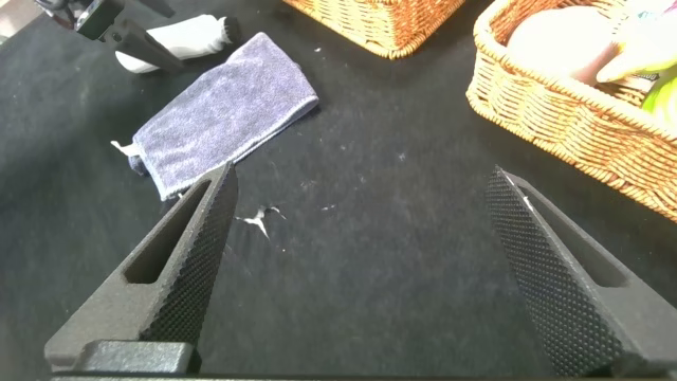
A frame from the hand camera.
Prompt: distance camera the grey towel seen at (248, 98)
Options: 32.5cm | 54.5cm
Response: 32.5cm

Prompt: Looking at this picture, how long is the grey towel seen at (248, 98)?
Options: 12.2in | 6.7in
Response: 6.7in

